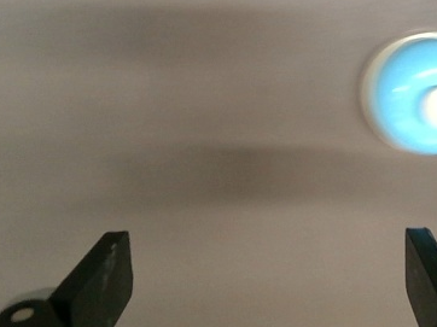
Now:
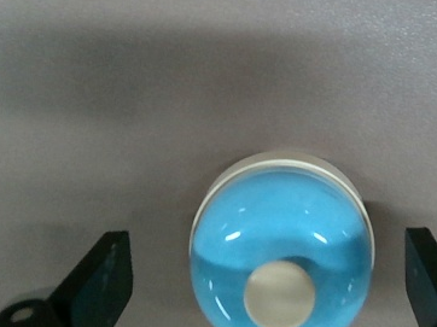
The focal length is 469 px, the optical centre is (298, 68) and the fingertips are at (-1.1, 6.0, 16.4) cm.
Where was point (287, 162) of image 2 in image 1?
[422, 35]
